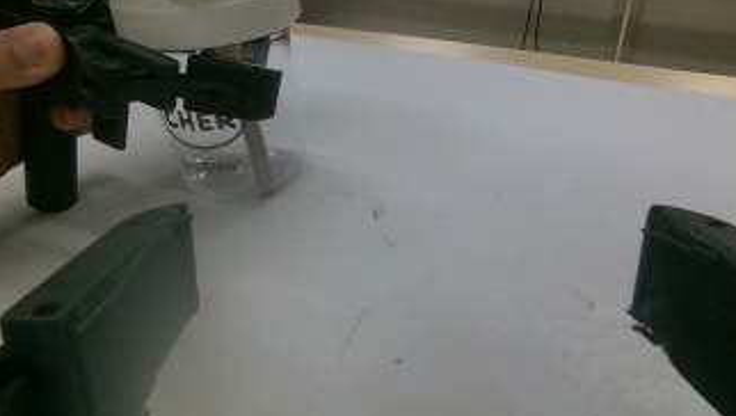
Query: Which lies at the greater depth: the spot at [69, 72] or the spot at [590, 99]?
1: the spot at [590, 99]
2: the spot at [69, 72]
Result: 1
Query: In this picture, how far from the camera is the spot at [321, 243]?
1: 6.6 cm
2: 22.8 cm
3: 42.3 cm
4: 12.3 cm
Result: 2
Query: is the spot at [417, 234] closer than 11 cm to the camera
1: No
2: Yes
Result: 1
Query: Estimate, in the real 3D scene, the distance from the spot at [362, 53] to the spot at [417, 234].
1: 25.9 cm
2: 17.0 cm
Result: 1
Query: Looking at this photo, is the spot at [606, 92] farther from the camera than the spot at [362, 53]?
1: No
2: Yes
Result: 1
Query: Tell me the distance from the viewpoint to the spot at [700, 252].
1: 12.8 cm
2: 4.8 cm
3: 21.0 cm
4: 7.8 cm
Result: 4
